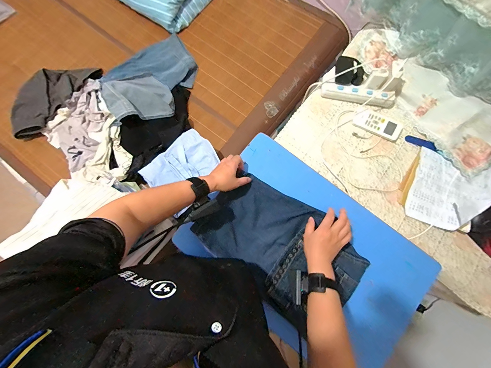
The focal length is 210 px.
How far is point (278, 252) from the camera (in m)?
0.533
